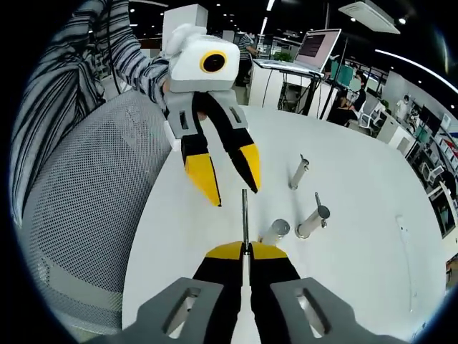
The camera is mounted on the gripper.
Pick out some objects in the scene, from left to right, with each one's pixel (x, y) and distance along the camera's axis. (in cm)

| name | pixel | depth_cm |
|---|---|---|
| silver metal cylinder | [280, 228] | 14.3 |
| green plant | [280, 56] | 235.2 |
| silver metal cylinder | [303, 166] | 22.1 |
| silver metal cylinder | [318, 218] | 15.7 |

